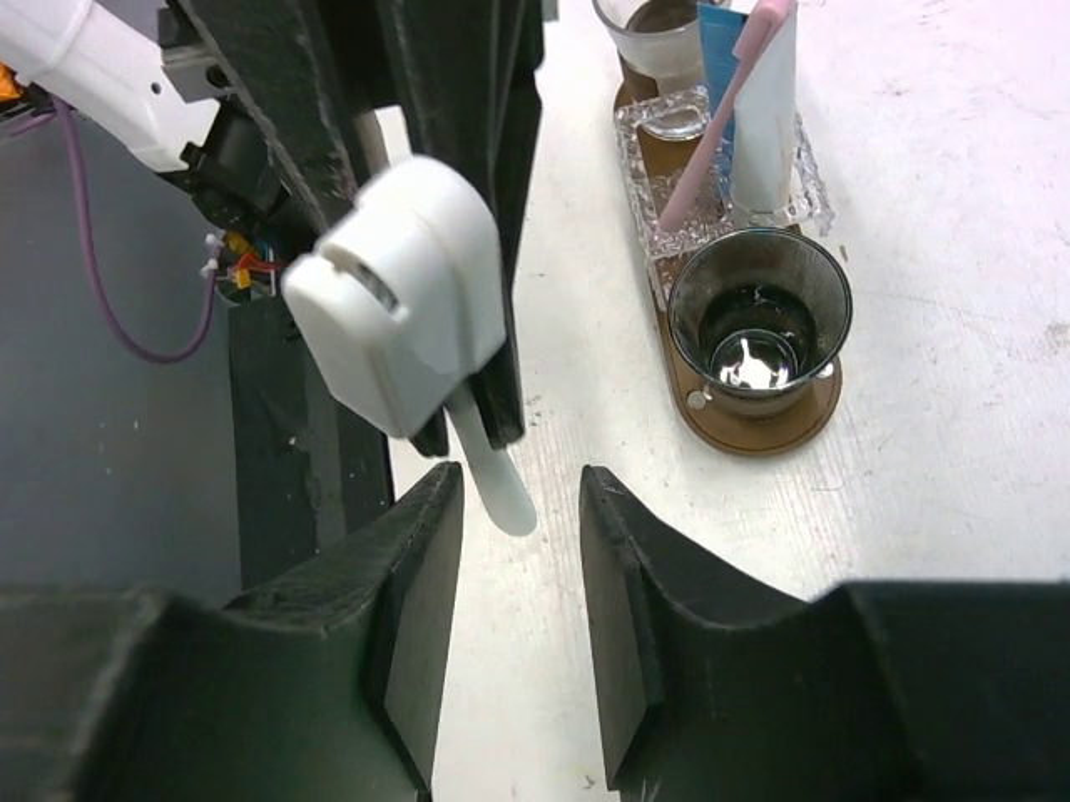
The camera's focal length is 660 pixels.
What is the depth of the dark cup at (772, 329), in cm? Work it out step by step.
Actual size ~ 8.3 cm
Endpoints: (716, 241), (809, 386)
Size in pixels = sqrt((809 - 716)**2 + (386 - 241)**2) = 172 px
Depth = focal length * actual size / size in pixels = 660 * 8.3 / 172 = 31.8 cm
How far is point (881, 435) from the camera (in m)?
0.40
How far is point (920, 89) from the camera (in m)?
0.45
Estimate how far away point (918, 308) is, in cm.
41.2
